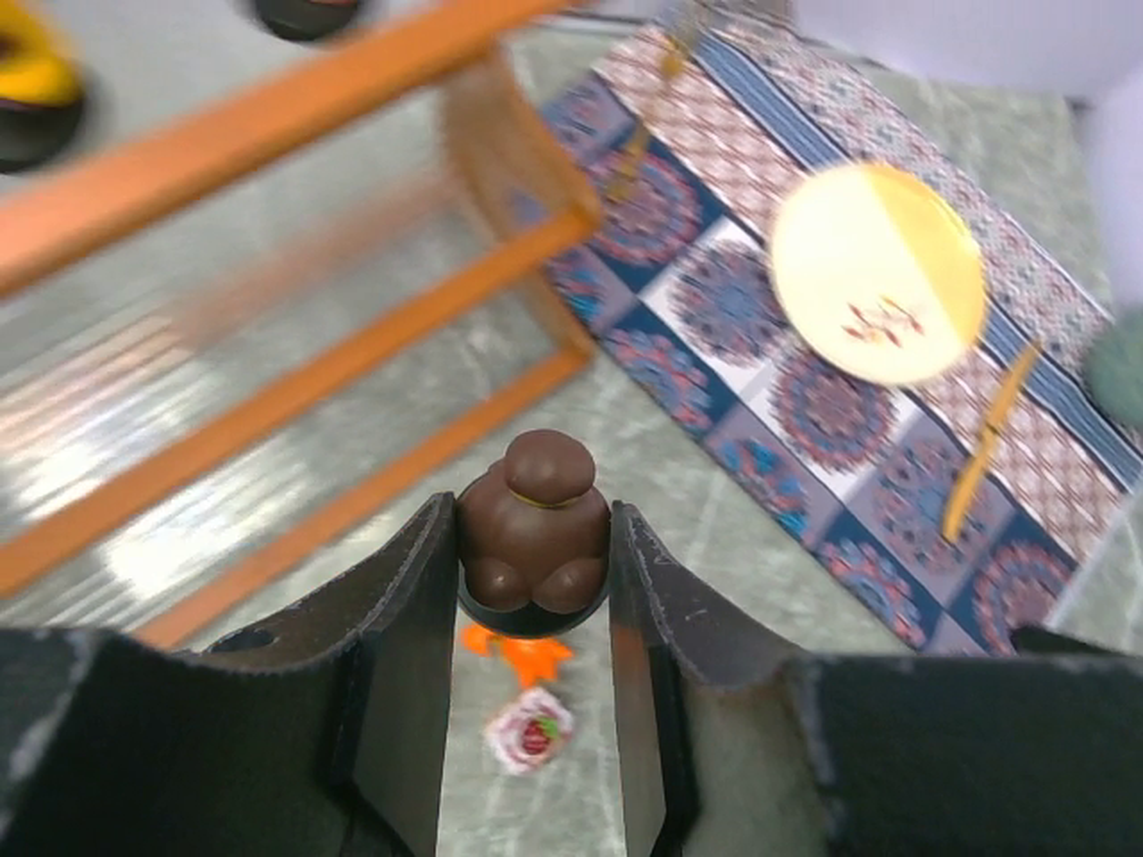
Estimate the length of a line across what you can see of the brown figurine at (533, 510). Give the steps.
Physical span ≈ 3.6 cm
Endpoints: (533, 431), (533, 600)
Apparent span = 600 - 431 = 169 px
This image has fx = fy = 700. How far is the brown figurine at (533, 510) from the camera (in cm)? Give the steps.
Distance from the camera = focal length * physical span / apparent span = 700 * 3.6 / 169 = 14.9 cm
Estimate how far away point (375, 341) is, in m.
0.357
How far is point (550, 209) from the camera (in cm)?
40.6
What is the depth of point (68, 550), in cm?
30.9
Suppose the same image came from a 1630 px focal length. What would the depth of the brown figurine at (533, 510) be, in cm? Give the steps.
Distance from the camera = focal length * physical span / apparent span = 1630 * 3.6 / 169 = 34.7 cm
